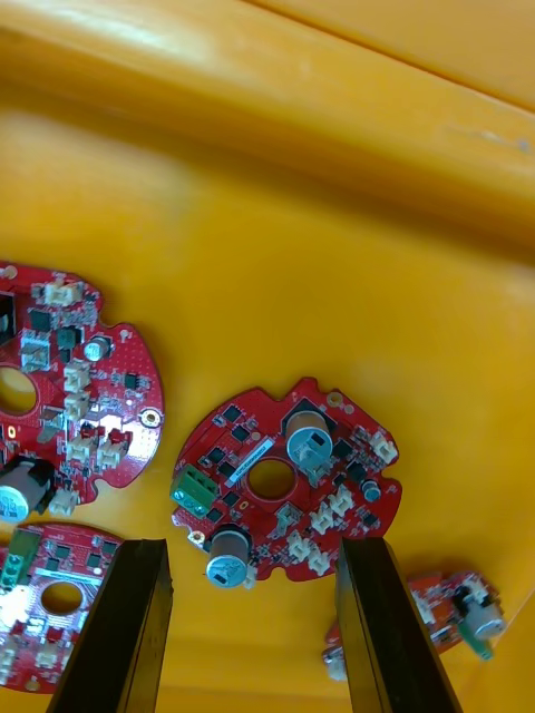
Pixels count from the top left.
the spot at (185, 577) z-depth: 20 cm
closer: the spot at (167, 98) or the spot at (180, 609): the spot at (167, 98)
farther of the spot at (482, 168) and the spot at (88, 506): the spot at (88, 506)
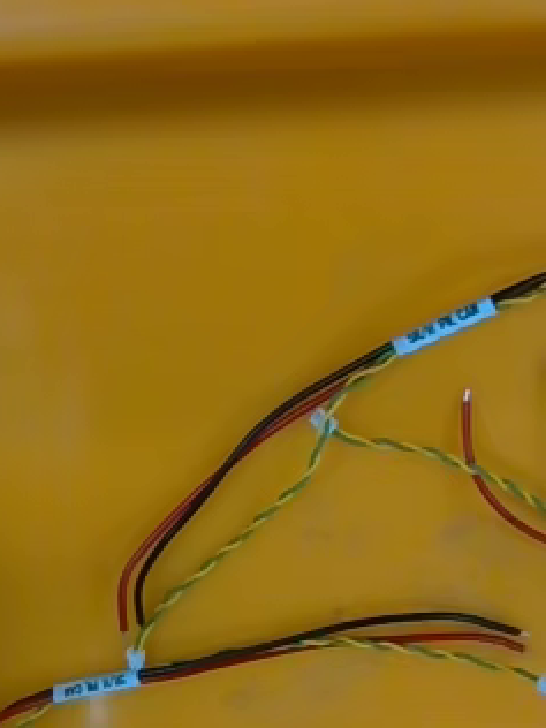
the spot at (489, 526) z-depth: 22 cm
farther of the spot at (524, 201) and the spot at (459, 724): the spot at (459, 724)
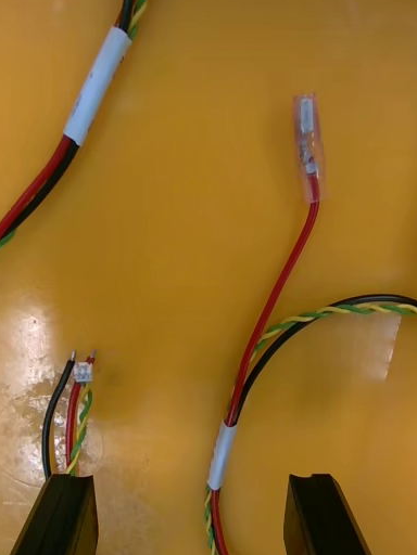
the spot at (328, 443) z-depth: 13 cm
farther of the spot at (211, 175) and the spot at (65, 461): the spot at (65, 461)
